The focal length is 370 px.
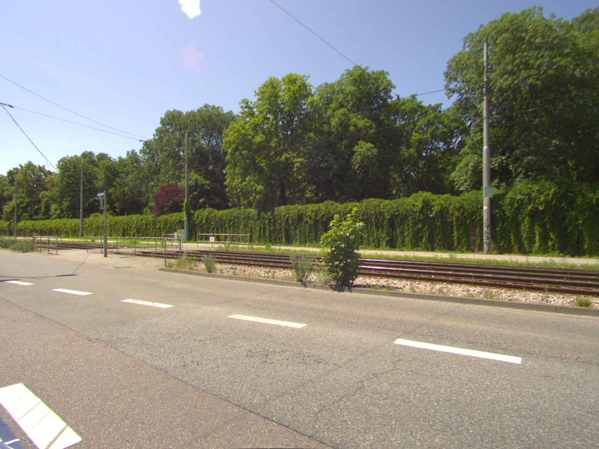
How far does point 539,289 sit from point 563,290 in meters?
0.49

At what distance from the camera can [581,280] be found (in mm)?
11287

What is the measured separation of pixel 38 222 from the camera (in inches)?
2468

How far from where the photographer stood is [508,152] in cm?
2164

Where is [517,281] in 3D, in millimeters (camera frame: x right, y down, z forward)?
(6163, 1585, 11016)

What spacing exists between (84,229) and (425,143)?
45.6 m

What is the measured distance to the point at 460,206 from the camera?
67.4 feet

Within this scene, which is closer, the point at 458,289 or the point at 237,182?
the point at 458,289

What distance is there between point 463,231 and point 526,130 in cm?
605

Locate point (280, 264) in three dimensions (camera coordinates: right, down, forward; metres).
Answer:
(-0.84, 1.71, 16.27)

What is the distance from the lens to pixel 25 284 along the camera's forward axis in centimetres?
995

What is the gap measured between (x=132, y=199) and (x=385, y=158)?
3884cm

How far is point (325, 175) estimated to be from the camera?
101 ft

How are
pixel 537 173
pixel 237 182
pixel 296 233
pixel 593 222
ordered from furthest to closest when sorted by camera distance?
pixel 237 182
pixel 296 233
pixel 537 173
pixel 593 222

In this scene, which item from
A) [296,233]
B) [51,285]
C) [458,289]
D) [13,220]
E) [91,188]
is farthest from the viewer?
[13,220]

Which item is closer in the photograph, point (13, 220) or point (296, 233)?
point (296, 233)

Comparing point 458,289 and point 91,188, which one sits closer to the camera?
point 458,289

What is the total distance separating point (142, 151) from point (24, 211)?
37771 mm

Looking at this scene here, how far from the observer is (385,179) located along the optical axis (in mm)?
32614

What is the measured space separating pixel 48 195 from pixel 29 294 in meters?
78.6

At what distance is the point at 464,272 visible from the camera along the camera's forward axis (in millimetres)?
13349

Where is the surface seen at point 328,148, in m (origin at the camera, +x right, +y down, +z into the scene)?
(2.38, -6.29, 32.09)

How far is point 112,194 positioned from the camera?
199 ft
